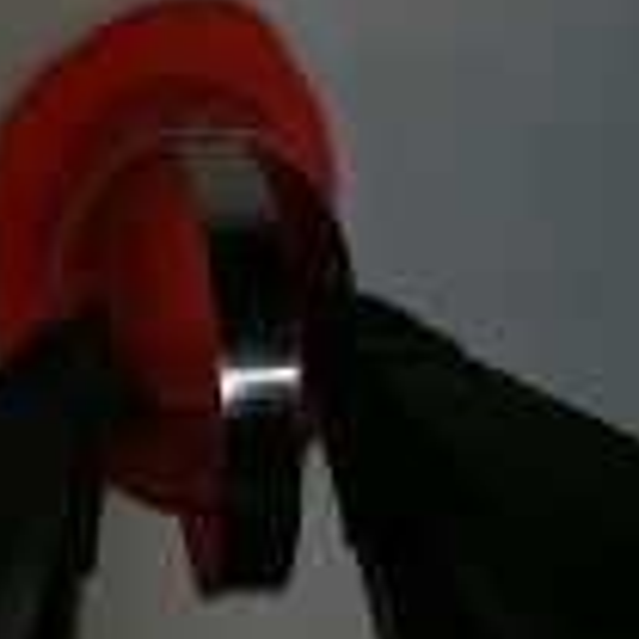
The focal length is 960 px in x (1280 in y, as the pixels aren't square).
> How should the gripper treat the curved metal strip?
Close gently and evenly so the thin strip doesn't bend.
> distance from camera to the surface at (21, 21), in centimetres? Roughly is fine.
approx. 19 centimetres
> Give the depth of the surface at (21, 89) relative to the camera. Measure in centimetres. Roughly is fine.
approx. 20 centimetres
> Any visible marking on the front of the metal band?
A bright horizontal glint
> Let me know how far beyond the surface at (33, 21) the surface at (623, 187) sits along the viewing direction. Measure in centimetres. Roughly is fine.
approx. 5 centimetres
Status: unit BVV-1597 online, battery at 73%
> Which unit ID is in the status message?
BVV-1597
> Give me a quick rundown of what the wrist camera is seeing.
Two dark gripper fingers come in from the left and right around a shiny curved metal band. A rounded red item is behind it, on a plain greyish background. The image is dim and blurry.
